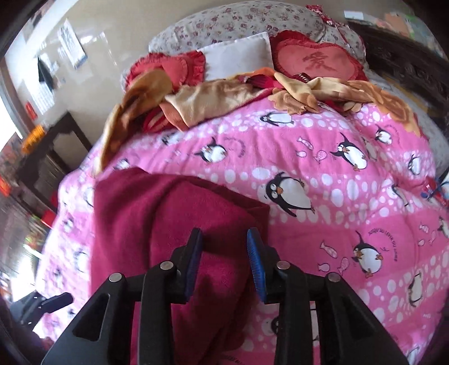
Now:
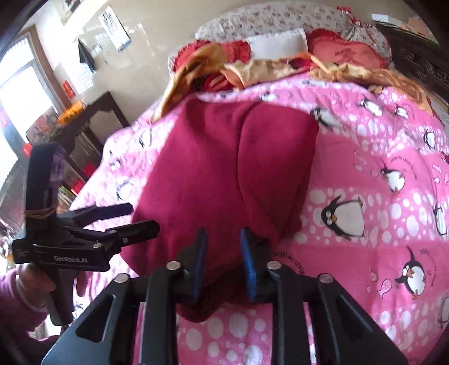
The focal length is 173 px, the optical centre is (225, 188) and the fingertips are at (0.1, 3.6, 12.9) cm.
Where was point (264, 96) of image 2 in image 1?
[207, 150]
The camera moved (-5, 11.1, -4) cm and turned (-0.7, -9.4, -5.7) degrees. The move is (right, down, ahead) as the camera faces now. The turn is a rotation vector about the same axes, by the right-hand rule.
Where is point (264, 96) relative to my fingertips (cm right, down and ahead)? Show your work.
Match in image 1: (207, 150)
Lens distortion: too large to triangulate
Depth: about 27.5 cm
Right of the camera: about 7.1 cm
Down from the camera: about -16.7 cm
From the fingertips = (right, down, depth) - fingertips = (7.1, -16.7, 27.5) - (0.1, 3.6, 12.9) = (7.0, -20.3, 14.6) cm
Is that point where the fingertips would close? no
